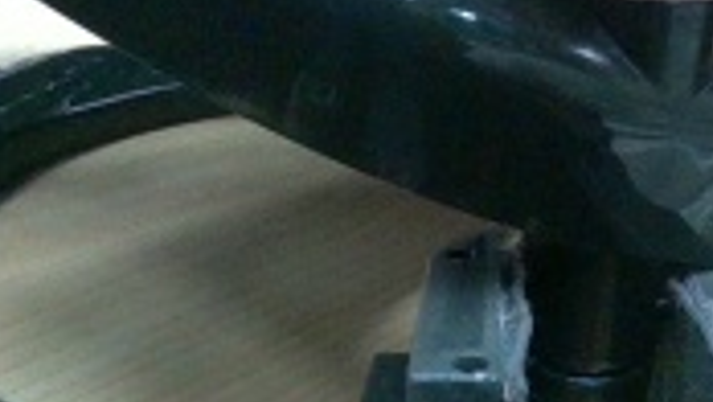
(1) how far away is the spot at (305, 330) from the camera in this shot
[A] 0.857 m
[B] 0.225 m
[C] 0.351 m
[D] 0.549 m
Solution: [B]
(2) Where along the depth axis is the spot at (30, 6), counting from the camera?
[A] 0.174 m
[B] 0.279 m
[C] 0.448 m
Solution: [C]
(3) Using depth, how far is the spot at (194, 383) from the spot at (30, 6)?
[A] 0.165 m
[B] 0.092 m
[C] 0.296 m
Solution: [C]
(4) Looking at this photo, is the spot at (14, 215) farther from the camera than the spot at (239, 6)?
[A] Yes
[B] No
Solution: [A]
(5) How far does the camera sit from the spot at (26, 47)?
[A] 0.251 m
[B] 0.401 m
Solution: [B]
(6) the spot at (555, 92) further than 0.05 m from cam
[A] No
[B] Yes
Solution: [B]
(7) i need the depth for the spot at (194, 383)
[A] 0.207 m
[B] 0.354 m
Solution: [A]
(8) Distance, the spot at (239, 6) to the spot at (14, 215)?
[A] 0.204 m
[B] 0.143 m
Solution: [A]
